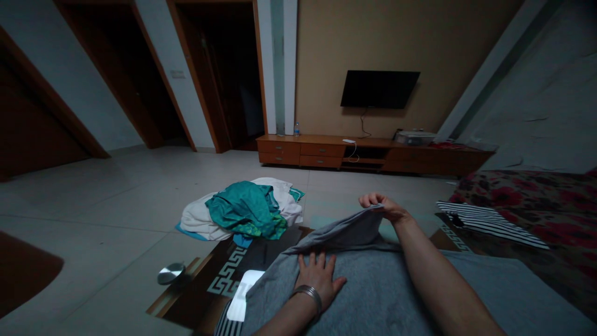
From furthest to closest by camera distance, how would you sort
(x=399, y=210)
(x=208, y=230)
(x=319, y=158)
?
(x=319, y=158) > (x=208, y=230) > (x=399, y=210)

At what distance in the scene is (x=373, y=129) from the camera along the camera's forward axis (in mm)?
1903

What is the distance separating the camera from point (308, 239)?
0.395m

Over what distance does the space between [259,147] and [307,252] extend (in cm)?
163.3

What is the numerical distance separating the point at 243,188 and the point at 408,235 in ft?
1.747

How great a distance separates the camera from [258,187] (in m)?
0.578

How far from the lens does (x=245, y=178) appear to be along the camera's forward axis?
169.7 cm

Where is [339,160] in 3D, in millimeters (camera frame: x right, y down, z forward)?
(465, -193, 1758)

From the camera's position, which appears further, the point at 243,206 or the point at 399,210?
the point at 243,206

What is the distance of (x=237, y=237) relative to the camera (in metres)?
0.450

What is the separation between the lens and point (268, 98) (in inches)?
68.61

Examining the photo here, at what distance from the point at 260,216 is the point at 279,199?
4.41 inches

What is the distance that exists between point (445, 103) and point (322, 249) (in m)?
2.347

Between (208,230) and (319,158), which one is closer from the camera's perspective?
(208,230)

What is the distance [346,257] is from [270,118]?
2.039m

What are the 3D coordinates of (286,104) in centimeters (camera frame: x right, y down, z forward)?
(-16.9, -110.4, 176.9)

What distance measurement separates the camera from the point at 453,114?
165.1cm

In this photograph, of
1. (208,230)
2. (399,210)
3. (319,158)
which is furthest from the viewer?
(319,158)

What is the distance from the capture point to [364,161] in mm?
1738

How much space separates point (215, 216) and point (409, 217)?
554 millimetres

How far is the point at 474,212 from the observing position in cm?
60.5

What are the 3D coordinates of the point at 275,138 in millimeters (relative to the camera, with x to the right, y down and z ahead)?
(-366, -658, 2073)
